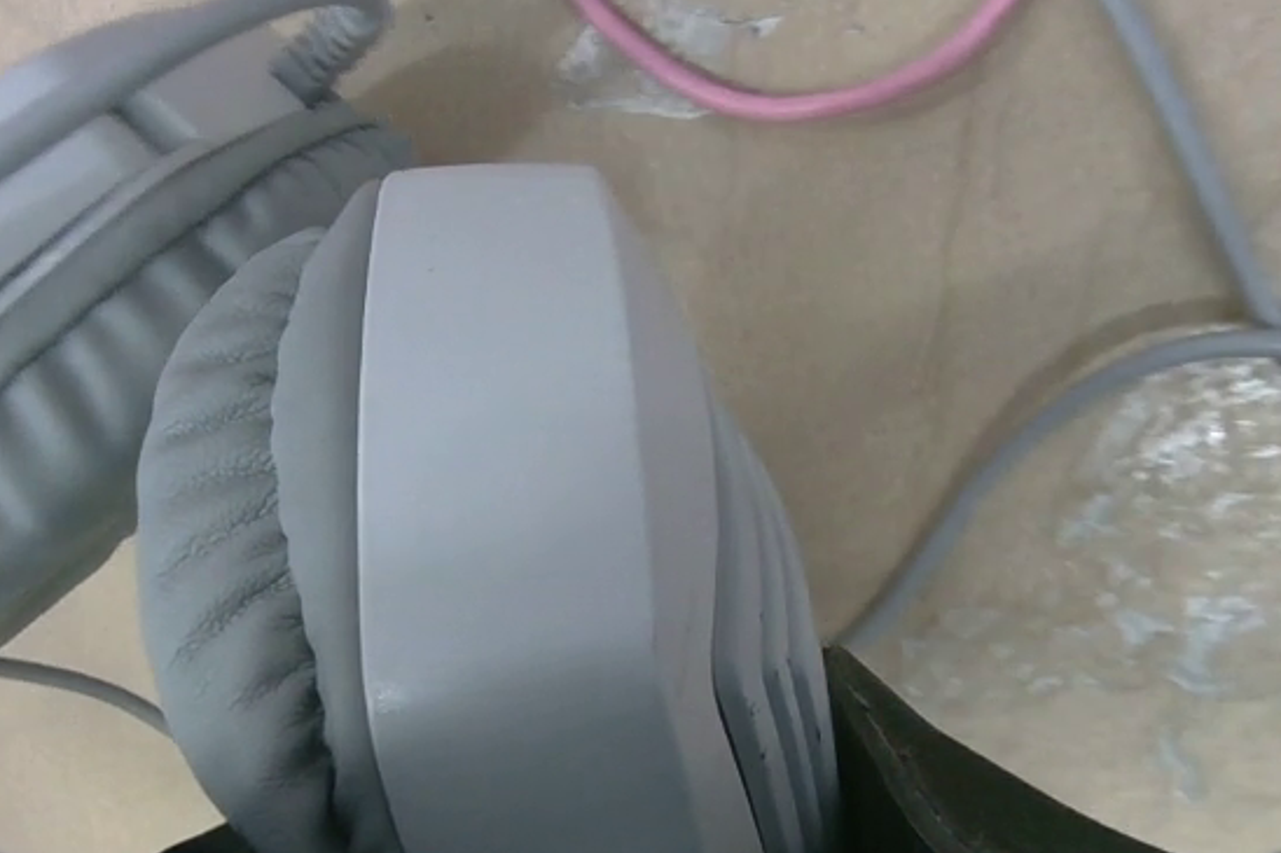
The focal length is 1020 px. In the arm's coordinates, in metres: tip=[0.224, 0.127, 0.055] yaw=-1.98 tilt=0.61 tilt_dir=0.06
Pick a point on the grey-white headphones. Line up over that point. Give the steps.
Grey-white headphones: pixel (167, 185)
Going straight down, the gripper lands at: (747, 558)
Gap right in the picture: about -0.054 m
Gap up in the picture: about 0.067 m
Picture right, in the arm's axes = (cos(yaw), sin(yaw)) = (cos(-1.98), sin(-1.98)) = (-0.398, -0.917)
Picture up, in the arm's axes = (-sin(yaw), cos(yaw)) = (0.917, -0.398)
Move = gap right * picture right + gap up * picture up = -0.054 * (-0.398, -0.917) + 0.067 * (0.917, -0.398) = (0.083, 0.023) m
Target = tip + move = (0.224, 0.127) + (0.083, 0.023) = (0.307, 0.150) m
Distance to move = sqrt(0.083^2 + 0.023^2) = 0.086 m
Lined up before the move (within 0.02 m)? 0.086 >= 0.02, so no
